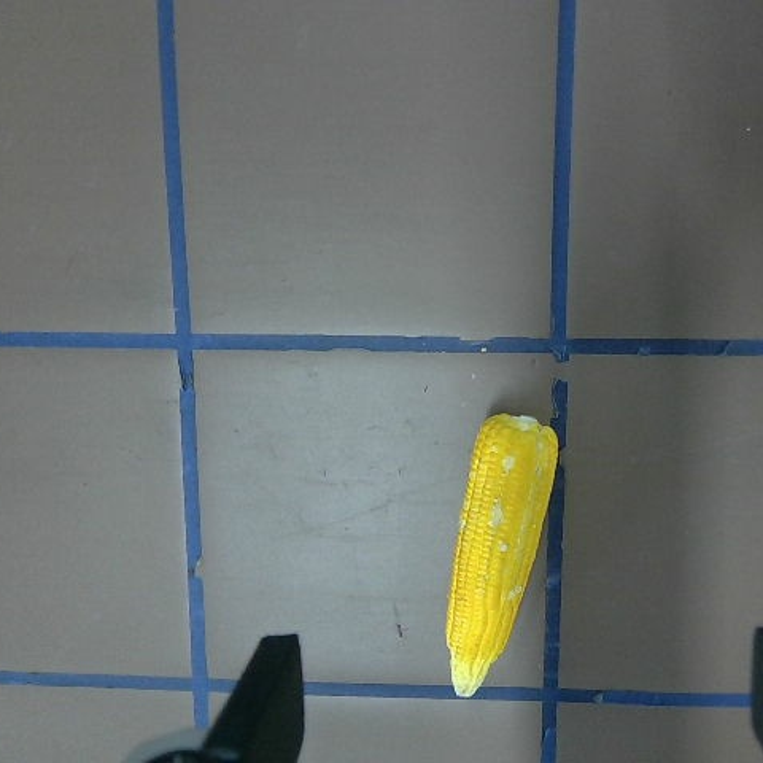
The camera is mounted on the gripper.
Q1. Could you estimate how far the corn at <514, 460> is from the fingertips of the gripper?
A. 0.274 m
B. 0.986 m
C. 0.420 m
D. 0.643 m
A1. A

